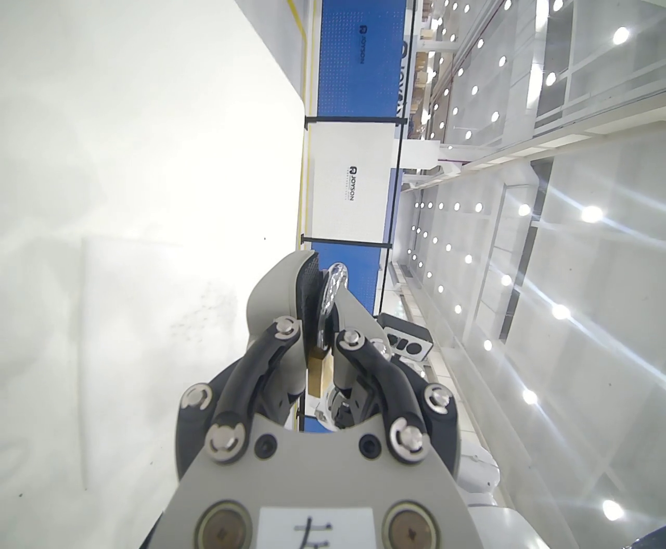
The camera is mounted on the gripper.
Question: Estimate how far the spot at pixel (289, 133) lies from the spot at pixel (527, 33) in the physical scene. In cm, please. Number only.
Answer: 1250

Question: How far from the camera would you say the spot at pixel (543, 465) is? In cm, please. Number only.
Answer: 632

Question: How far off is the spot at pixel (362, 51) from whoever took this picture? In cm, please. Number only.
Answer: 258

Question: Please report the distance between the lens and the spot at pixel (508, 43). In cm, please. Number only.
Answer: 818

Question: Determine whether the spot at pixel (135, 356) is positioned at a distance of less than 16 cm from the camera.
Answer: no

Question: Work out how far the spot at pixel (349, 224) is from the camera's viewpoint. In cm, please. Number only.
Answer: 321

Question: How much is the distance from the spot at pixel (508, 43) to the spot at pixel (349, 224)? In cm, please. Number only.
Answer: 1125

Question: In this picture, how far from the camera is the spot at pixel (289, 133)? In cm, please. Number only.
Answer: 54

